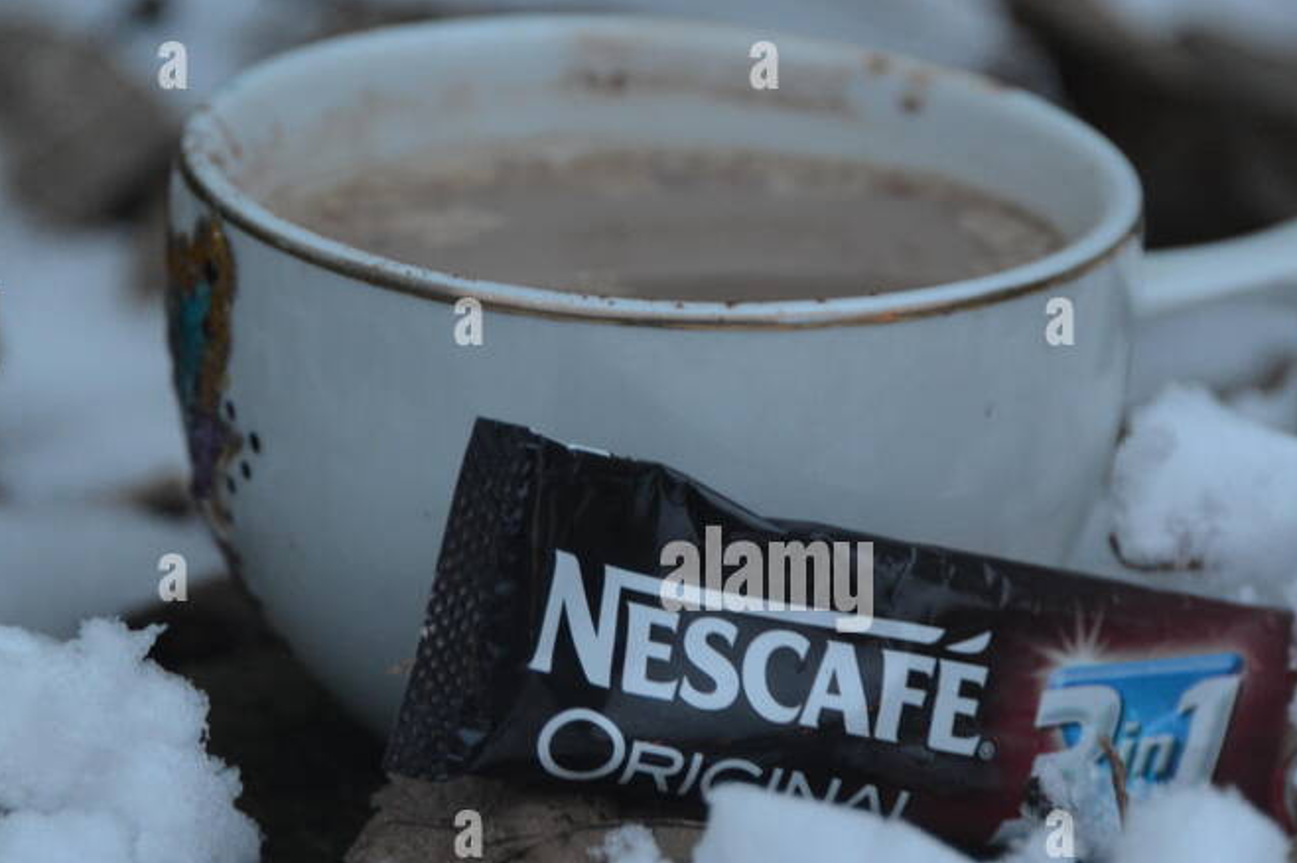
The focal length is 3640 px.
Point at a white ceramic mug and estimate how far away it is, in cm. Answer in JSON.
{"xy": [649, 375], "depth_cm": 37.1}
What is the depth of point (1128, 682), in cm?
38.0
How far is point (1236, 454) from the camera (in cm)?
41.4
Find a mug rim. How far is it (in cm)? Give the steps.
Location: (671, 314)
Edge pixels: (178, 166), (1140, 221)
Span in pixels = sqrt((1140 - 178)^2 + (221 - 166)^2) = 964 px
Physical span: about 10.1 cm
Distance from the camera = focal length * physical span / span in pixels = 3640 * 10.1 / 964 = 38.1 cm
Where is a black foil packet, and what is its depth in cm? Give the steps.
Location: (824, 674)
Edge pixels: (432, 605), (1278, 728)
Span in pixels = sqrt((1278 - 432)^2 + (728 - 605)^2) = 855 px
Physical span: about 8.6 cm
Distance from the camera = focal length * physical span / span in pixels = 3640 * 8.6 / 855 = 36.6 cm
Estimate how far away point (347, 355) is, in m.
0.379
